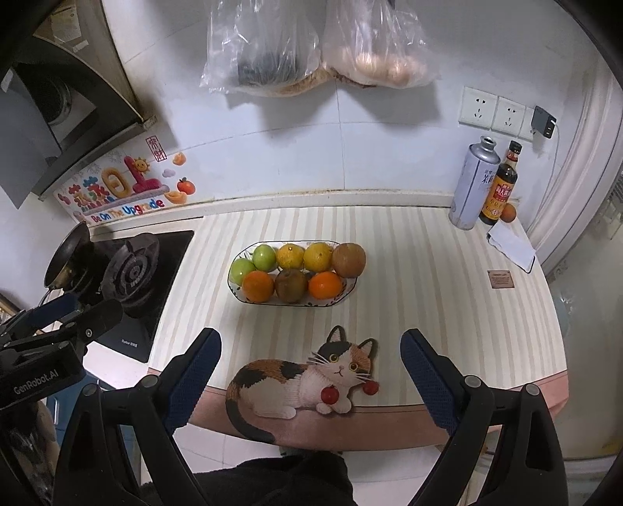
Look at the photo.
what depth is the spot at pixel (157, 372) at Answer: 423 mm
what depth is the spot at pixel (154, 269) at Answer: 561 mm
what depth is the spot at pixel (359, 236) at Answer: 557 mm
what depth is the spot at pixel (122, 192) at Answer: 616 mm
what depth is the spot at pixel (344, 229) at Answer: 578 mm
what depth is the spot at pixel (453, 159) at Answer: 461 mm
